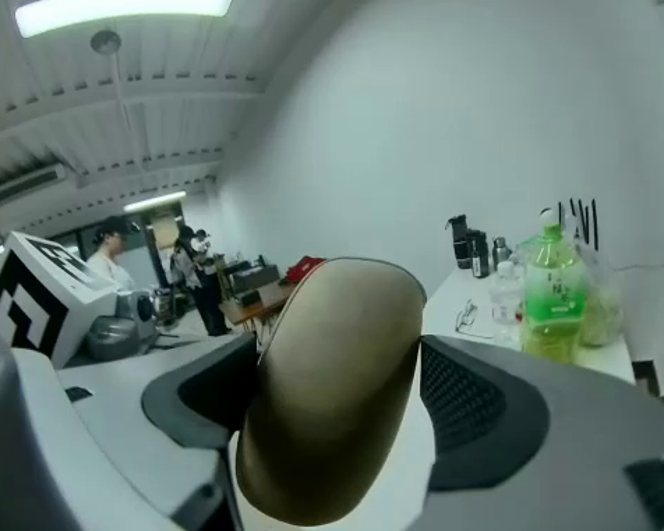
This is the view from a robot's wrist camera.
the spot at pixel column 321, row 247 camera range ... 78.4 in
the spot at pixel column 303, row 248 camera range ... 87.3 in
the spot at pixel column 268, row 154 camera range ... 81.9 in
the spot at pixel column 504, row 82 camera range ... 21.4 in
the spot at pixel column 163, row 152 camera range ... 93.6 in
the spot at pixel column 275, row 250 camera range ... 105.9 in
